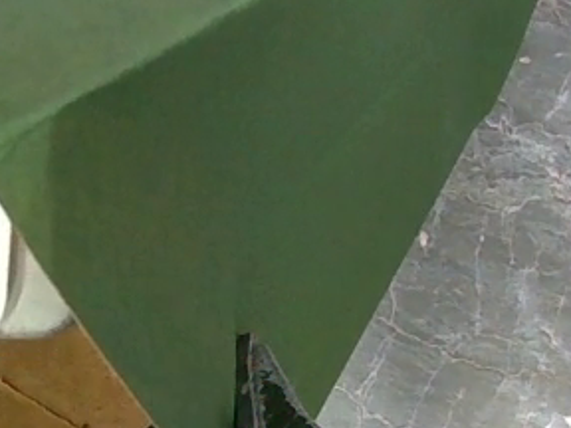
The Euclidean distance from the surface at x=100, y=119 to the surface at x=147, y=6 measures 0.014 m.
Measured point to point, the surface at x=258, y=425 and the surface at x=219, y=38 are 0.046 m apart.
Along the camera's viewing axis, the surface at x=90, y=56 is 0.087 m out.
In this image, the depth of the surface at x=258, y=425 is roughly 0.104 m.
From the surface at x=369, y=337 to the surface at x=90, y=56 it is 0.239 m.
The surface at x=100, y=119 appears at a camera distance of 0.088 m.
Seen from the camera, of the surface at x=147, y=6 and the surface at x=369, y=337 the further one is the surface at x=369, y=337.
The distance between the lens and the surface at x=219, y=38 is 0.100 m.
